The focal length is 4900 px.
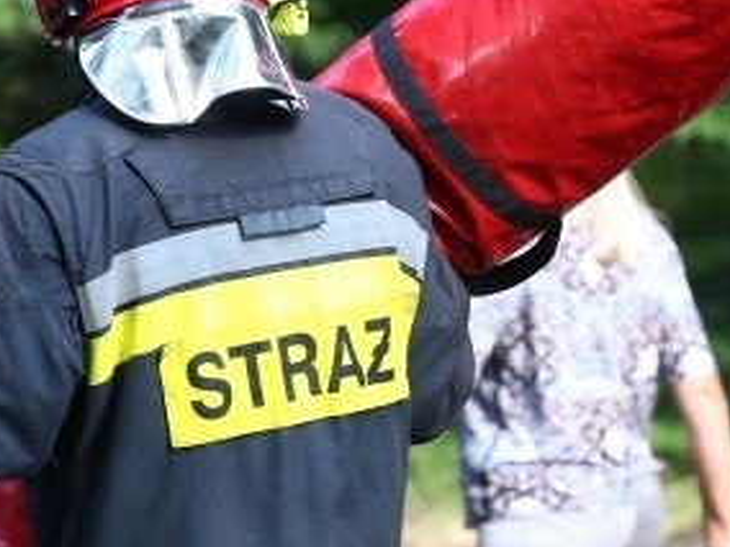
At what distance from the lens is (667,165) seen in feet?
77.0

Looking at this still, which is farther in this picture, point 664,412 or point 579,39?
point 664,412

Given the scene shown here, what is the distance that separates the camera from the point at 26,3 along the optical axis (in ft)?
63.9

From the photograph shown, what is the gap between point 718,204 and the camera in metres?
32.5

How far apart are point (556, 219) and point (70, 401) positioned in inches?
47.1

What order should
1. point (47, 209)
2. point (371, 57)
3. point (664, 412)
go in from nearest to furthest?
point (47, 209) → point (371, 57) → point (664, 412)

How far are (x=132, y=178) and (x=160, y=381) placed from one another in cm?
25

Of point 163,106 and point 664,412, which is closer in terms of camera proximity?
point 163,106

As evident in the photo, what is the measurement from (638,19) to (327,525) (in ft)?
2.90

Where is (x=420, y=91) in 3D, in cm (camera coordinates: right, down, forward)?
(8, -25, 685)

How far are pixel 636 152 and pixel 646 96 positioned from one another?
7.4 inches

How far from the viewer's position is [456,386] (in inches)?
272

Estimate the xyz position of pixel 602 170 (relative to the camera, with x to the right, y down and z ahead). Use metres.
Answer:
(0.33, -0.14, 6.91)

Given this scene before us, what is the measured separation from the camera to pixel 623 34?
22.0 ft

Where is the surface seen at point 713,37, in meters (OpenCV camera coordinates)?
(0.48, -0.32, 6.70)

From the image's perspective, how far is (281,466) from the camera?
20.3 ft

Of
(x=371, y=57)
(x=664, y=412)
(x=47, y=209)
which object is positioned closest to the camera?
(x=47, y=209)

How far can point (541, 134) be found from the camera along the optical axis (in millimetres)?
6788

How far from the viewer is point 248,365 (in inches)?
240

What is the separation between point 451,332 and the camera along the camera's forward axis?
6.72 m

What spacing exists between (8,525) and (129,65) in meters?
0.80

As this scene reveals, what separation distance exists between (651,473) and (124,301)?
379 cm
